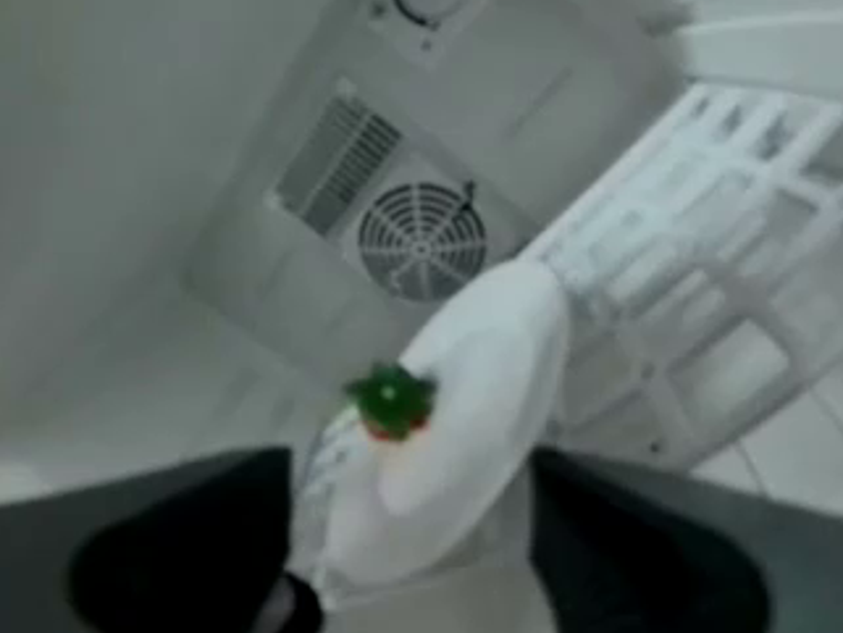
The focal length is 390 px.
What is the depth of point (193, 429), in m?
0.238
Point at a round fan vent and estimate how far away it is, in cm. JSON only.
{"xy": [416, 232], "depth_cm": 23.9}
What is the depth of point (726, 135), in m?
0.124
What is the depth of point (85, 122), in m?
0.108
